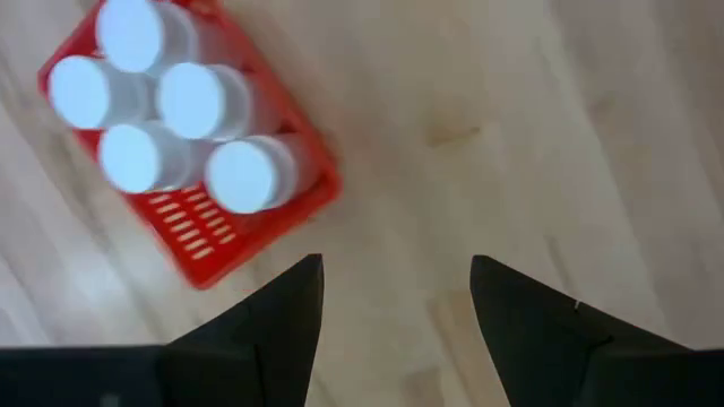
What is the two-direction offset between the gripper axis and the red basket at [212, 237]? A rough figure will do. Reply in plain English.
It's 11 cm to the left and 4 cm down.
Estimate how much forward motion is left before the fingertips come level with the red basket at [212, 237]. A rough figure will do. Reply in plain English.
Approx. 11 cm.
